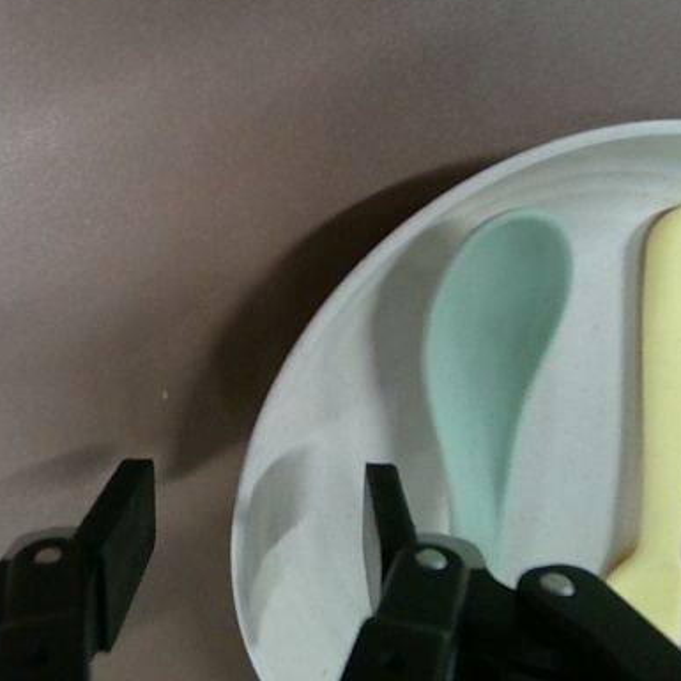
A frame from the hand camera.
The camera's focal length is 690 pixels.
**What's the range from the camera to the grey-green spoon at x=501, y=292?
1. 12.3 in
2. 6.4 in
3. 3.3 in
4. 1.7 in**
2. 6.4 in

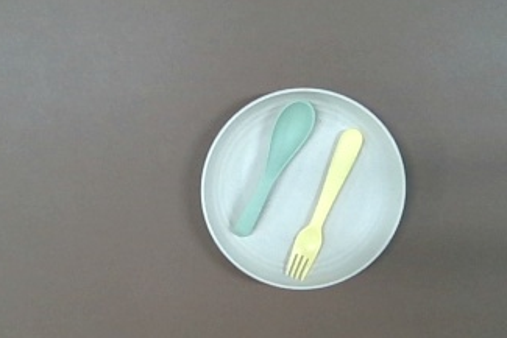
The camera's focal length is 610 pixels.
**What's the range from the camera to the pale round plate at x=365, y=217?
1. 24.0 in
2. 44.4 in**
1. 24.0 in

